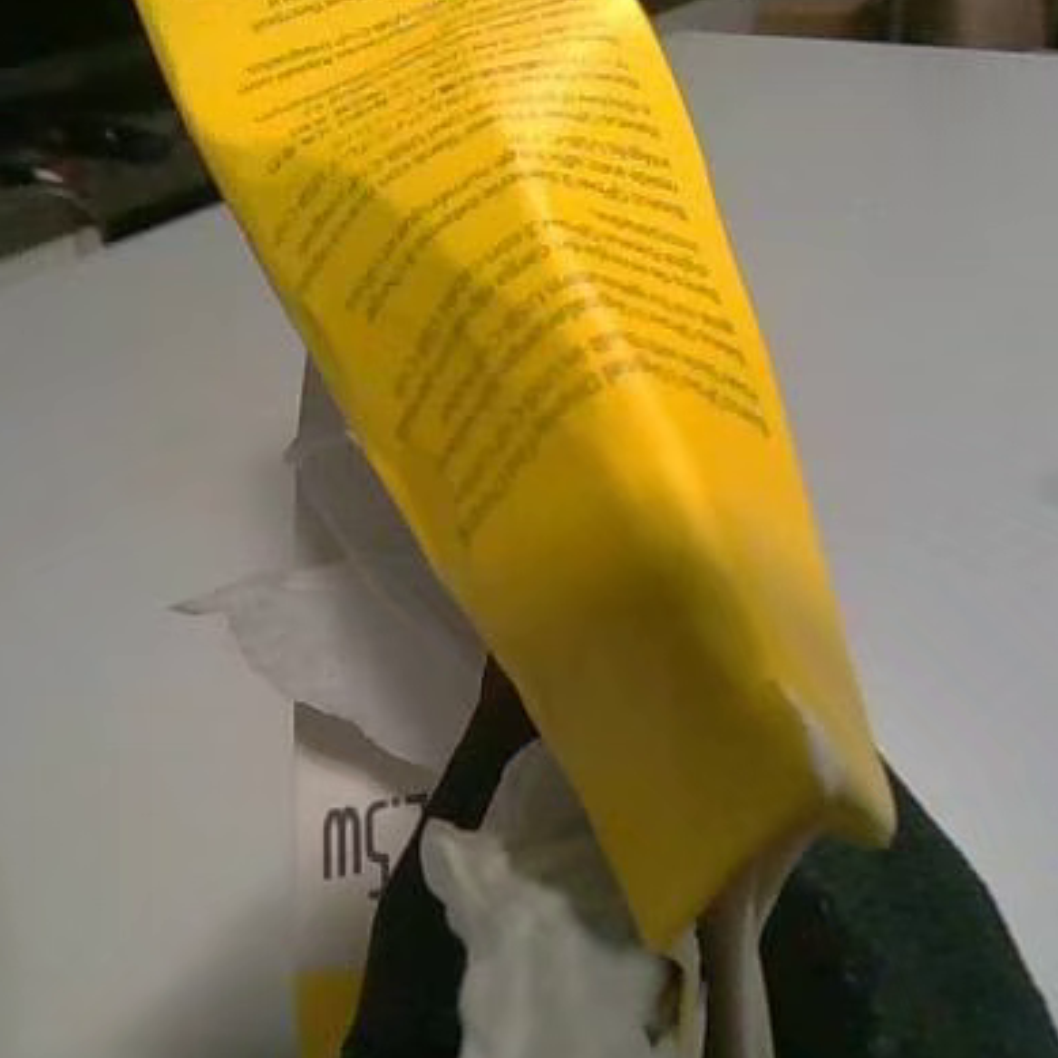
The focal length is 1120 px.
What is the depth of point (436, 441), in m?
0.07
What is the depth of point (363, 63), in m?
0.09
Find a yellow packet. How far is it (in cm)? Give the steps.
Position in the image: (422, 85)
Edge pixels: (355, 432), (731, 253)
Span in the image = sqrt((731 - 355)^2 + (432 - 253)^2) = 416 px
Actual span ≈ 3.1 cm
Distance from the camera = focal length * actual span / span in the image = 1120 * 3.1 / 416 = 8.3 cm
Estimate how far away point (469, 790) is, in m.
0.07
